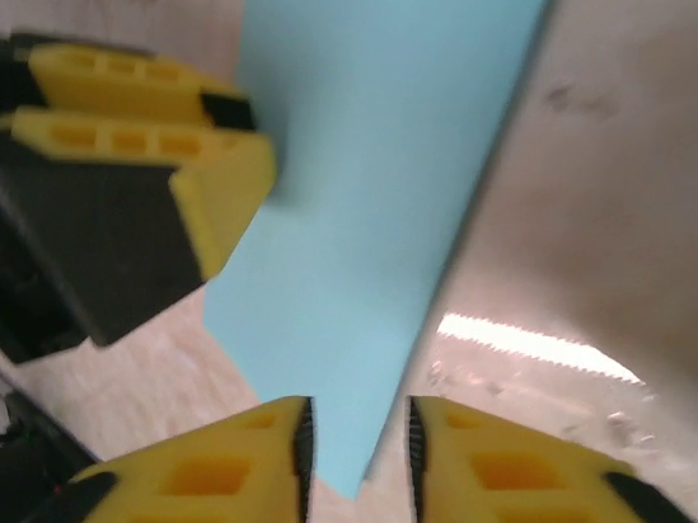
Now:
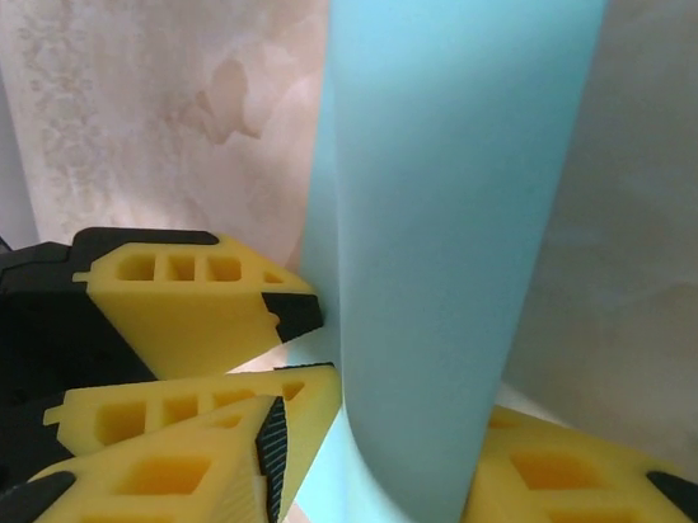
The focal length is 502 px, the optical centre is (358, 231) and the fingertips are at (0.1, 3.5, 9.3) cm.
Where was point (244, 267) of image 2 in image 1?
[181, 75]
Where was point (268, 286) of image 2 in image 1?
[204, 87]
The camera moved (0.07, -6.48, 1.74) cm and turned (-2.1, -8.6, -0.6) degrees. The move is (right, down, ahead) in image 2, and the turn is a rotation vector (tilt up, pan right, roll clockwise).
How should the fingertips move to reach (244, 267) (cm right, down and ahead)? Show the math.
Match in image 1: (181, 75)
Lens distortion: small
Corrected for the turn = (181, 75) rotated by (2.1, 8.6, 0.6) degrees = (262, 60)
Disparity in y = 60 - 267 = -207 px
Pixels from centre = 60 - 231 = -171 px
Depth = (focal length * move down - pixels from centre * move ahead) / disparity = (502 * (-6.48) - (-171) * 1.74) / (-207) = (-3252.96 - (-297.54)) / (-207) = -2955.42 / (-207) = 14.3 cm
Right of the camera = (x - centre x) * depth / focal length = (244 - 358) * 14.3 / 502 = -3.2 cm
Down from the camera = (y - centre y) * depth / focal length = (267 - 231) * 14.3 / 502 = 1.0 cm
Offset = (right, down, depth) - fingertips = (-3.2, 1.0, 14.3) - (0.1, 3.5, 9.3) = (-3.3, -2.5, 5.0) cm
Between the fingers? no
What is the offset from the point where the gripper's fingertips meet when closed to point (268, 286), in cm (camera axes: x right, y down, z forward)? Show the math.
Match in image 1: (204, 87)
Lens distortion: small
Corrected for the turn = (204, 87) rotated by (2.1, 8.6, 0.6) degrees = (284, 71)
Disparity in y = 71 - 286 = -215 px
Pixels from centre = 71 - 231 = -160 px
Depth = (focal length * move down - pixels from centre * move ahead) / disparity = (502 * (-6.48) - (-160) * 1.74) / (-215) = (-3252.96 - (-278.4)) / (-215) = -2974.56 / (-215) = 13.8 cm
Right of the camera = (x - centre x) * depth / focal length = (268 - 358) * 13.8 / 502 = -2.5 cm
Down from the camera = (y - centre y) * depth / focal length = (286 - 231) * 13.8 / 502 = 1.5 cm
Offset = (right, down, depth) - fingertips = (-2.5, 1.5, 13.8) - (0.1, 3.5, 9.3) = (-2.6, -2.0, 4.5) cm
Between the fingers? no
